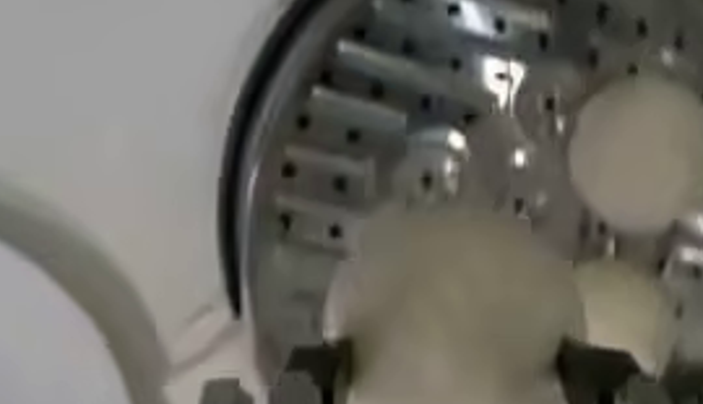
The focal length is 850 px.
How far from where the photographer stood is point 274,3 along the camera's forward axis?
1.702ft

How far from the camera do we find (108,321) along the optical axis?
1.750ft

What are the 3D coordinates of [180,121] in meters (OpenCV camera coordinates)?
(-0.101, -0.049, 0.519)

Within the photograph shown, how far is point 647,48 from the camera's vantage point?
0.423 meters

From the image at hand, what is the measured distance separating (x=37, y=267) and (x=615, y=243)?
31.6cm

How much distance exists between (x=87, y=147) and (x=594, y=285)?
29.8 cm

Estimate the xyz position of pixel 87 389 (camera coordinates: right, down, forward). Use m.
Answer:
(-0.154, 0.109, 0.518)

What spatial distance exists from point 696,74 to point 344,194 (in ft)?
0.640

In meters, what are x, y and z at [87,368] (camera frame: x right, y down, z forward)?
(-0.153, 0.096, 0.514)

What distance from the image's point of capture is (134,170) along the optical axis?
0.518m

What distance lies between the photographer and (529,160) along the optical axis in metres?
0.420

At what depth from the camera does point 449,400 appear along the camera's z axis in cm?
22.8

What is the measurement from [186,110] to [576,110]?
0.234m

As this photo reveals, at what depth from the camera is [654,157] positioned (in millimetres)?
408

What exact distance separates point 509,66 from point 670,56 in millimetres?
91

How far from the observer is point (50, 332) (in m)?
0.507

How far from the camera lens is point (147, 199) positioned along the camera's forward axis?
1.719 feet

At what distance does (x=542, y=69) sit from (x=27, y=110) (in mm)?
291

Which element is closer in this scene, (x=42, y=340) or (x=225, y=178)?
(x=225, y=178)
